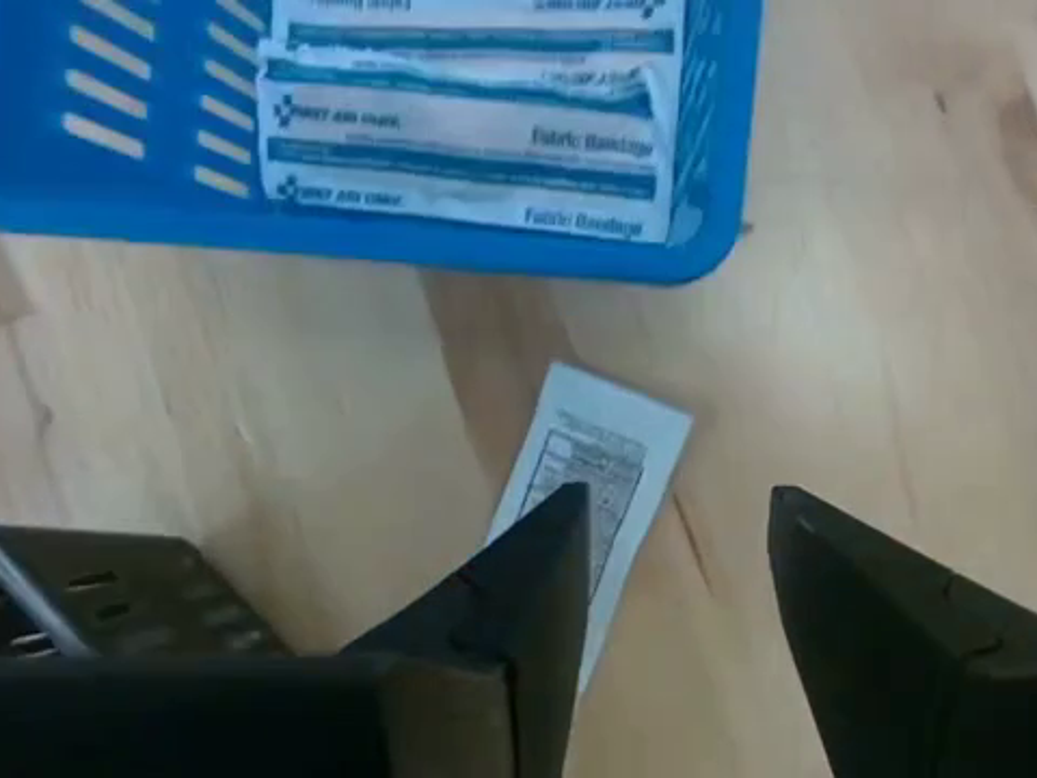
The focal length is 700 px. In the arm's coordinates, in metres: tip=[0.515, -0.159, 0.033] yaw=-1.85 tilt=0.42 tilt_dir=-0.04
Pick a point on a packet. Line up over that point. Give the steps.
Packet: at (612, 450)
Spot straight below the gripper: (685, 487)
Gap right in the image ≈ -0.016 m
Gap up in the image ≈ 0.008 m
Image right, in the arm's axes = (cos(yaw), sin(yaw)) = (cos(-1.85), sin(-1.85)) = (-0.276, -0.961)
Image up, in the arm's axes = (-sin(yaw), cos(yaw)) = (0.961, -0.276)
Move = gap right × image right + gap up × image up = -0.016 × (-0.276, -0.961) + 0.008 × (0.961, -0.276) = (0.012, 0.013) m
Goal = tip + move = (0.515, -0.159) + (0.012, 0.013) = (0.527, -0.146) m
Distance to move = √(0.012² + 0.013²) = 0.018 m
Lined up before the move (within 0.02 m)? 0.018 < 0.02, so yes
